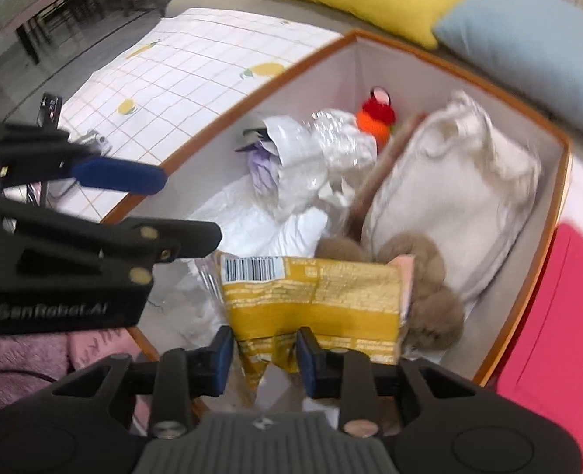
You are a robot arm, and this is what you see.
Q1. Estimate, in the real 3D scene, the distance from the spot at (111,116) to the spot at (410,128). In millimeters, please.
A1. 436

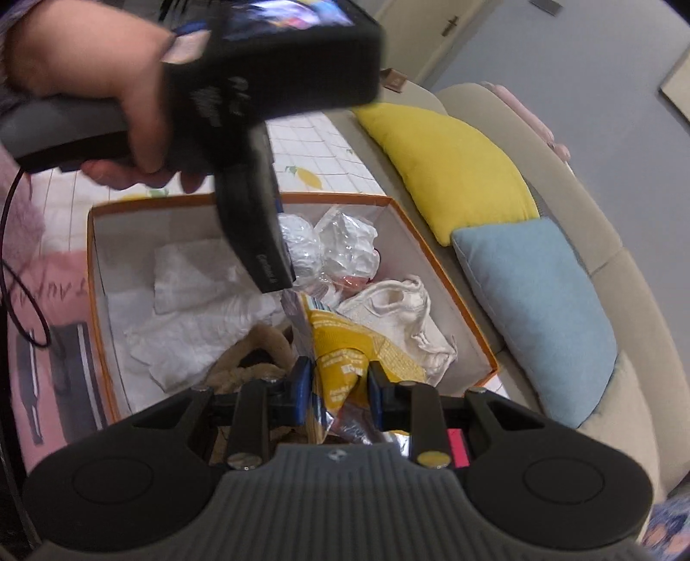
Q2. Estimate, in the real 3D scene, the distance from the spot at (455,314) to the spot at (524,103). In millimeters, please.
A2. 1389

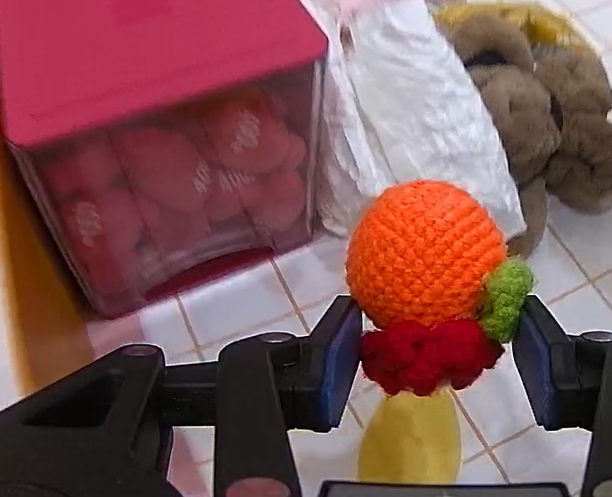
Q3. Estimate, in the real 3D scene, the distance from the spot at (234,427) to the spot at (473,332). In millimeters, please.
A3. 67

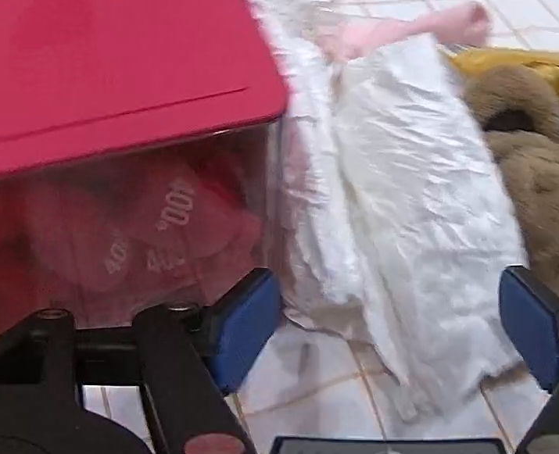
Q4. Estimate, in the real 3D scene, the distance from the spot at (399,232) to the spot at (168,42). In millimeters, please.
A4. 98

